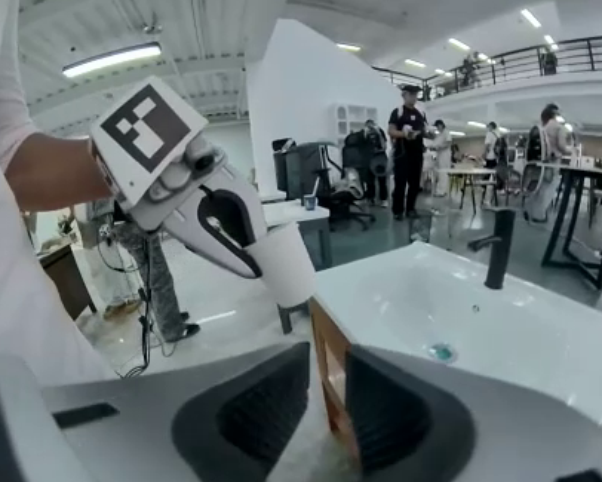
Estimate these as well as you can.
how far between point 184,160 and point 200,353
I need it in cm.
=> around 151.9 cm
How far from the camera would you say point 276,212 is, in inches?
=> around 56.1 in
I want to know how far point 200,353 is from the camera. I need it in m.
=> around 1.343 m
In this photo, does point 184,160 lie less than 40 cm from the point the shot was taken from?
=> yep
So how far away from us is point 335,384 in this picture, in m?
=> around 0.556 m
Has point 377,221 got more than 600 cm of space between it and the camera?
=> nope
